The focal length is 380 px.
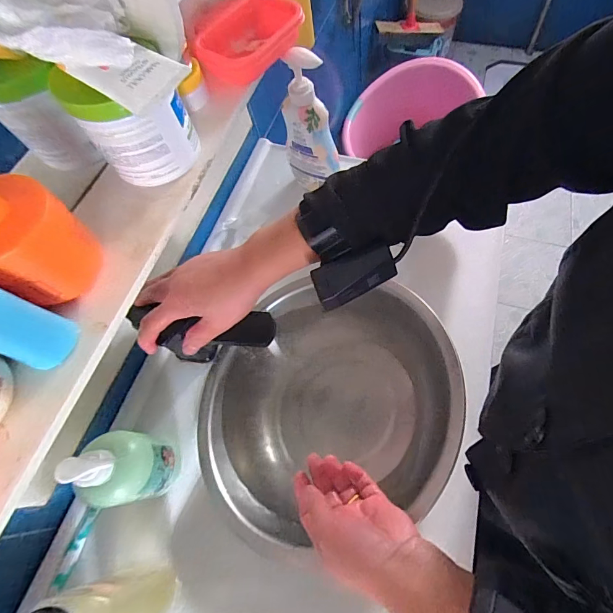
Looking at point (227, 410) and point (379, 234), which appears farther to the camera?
point (227, 410)

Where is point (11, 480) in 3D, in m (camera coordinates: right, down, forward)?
(-0.203, 0.118, 0.307)

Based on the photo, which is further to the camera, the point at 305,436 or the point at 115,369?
the point at 305,436

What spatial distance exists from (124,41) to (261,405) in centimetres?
45.2

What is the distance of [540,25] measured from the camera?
160.7 cm

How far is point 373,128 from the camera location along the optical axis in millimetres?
1405

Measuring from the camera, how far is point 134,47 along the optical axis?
0.292m

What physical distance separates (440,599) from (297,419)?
12.56 inches

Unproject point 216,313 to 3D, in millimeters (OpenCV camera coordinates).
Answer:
(-79, 3, 358)

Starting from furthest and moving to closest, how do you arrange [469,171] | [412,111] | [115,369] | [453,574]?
[412,111], [115,369], [453,574], [469,171]

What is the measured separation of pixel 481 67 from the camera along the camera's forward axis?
5.932ft

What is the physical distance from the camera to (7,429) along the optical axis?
32.2 cm

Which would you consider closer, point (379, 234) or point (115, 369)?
point (379, 234)

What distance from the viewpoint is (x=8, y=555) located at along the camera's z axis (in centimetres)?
48.4

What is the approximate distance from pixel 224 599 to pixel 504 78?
94.64 inches

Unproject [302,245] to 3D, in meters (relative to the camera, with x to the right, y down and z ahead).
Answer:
(-0.002, -0.054, 0.325)

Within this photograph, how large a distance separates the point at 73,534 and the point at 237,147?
1.867 ft

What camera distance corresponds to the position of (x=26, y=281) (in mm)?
301

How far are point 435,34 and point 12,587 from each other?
70.35 inches

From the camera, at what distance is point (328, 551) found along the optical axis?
322 mm

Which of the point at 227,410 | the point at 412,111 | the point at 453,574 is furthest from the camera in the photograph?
the point at 412,111

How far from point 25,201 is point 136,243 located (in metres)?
0.094

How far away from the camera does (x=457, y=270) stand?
23.86 inches
